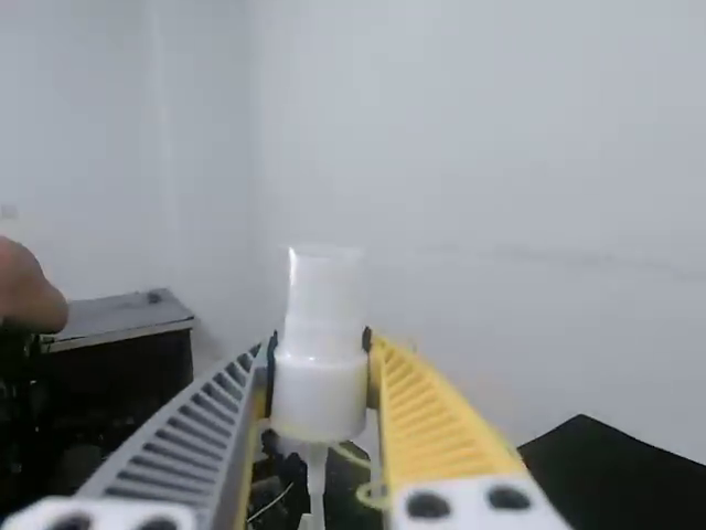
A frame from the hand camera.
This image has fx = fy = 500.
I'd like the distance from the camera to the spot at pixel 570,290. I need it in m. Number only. 0.62
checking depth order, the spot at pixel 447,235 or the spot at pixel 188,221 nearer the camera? spot at pixel 447,235
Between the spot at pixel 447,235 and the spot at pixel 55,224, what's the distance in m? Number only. 1.17
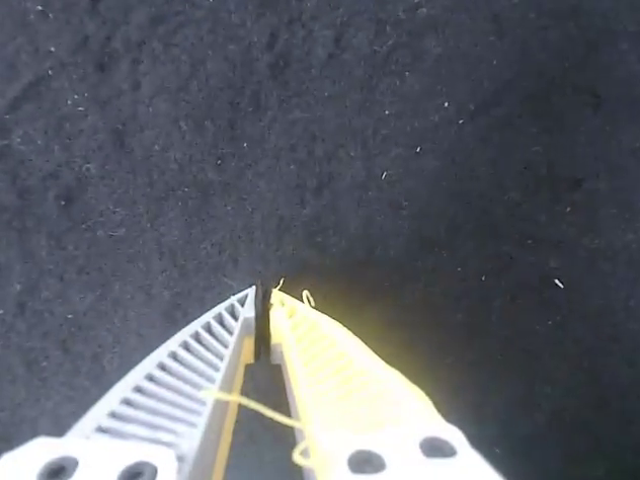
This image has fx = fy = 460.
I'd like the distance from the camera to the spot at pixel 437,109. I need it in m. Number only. 0.14
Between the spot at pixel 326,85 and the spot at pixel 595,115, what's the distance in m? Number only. 0.08
